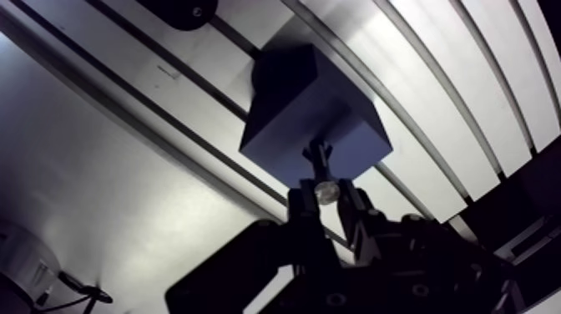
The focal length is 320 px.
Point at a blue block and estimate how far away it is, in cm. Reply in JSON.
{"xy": [305, 104], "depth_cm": 19.1}
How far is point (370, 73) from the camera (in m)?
0.250
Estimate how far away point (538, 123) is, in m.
0.249
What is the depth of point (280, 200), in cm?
33.9
